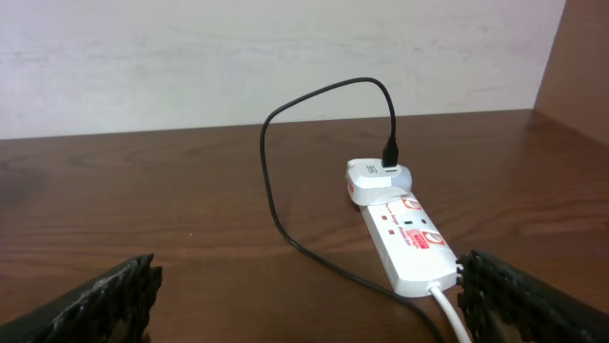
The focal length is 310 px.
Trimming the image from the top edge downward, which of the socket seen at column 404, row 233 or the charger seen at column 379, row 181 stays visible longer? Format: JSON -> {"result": "the socket"}
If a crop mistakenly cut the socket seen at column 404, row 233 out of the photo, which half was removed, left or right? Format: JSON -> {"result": "right"}
